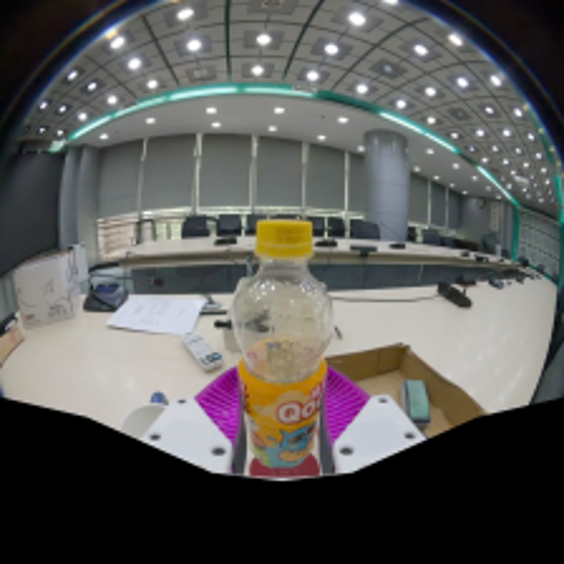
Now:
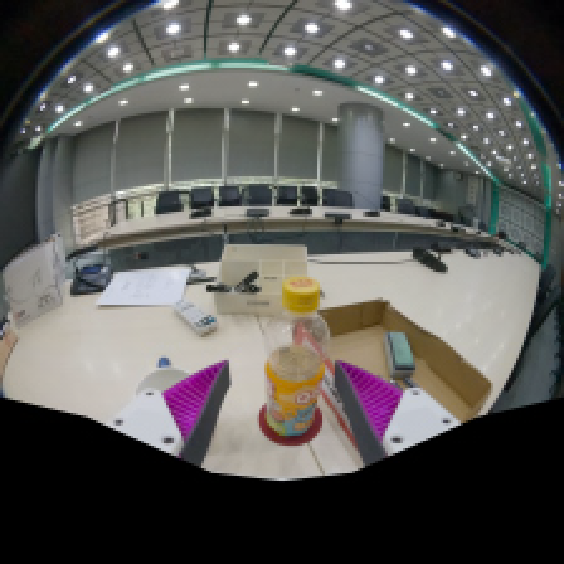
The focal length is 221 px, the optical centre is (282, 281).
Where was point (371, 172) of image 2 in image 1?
[397, 202]
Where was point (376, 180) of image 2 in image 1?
[402, 210]
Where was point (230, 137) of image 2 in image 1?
[258, 164]
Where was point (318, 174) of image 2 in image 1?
[346, 205]
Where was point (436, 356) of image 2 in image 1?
[454, 406]
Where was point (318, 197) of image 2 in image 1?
[345, 229]
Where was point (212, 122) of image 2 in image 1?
[240, 148]
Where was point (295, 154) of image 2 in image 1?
[323, 184]
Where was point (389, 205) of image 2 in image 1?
[414, 235]
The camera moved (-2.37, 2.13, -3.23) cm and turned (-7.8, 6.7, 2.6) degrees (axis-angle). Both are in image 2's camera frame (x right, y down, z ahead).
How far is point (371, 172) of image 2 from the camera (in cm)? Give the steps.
Same point in image 1: (397, 202)
Lens distortion: too large to triangulate
Estimated depth ≈ 374.7 cm
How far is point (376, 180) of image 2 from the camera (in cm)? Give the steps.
Same point in image 1: (402, 210)
Lens distortion: too large to triangulate
Estimated depth ≈ 384.4 cm
